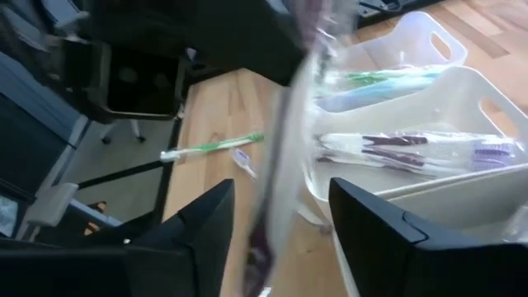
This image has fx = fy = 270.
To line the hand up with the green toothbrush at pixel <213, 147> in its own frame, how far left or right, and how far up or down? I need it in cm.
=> 9.4 centimeters left / 10.5 centimeters down
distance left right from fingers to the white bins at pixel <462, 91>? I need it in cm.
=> 20.8 centimeters right
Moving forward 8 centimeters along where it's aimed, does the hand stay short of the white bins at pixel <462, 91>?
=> yes
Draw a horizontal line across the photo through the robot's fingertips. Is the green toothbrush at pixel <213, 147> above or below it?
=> above
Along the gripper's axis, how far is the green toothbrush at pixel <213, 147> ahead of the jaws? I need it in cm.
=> 32.7 centimeters
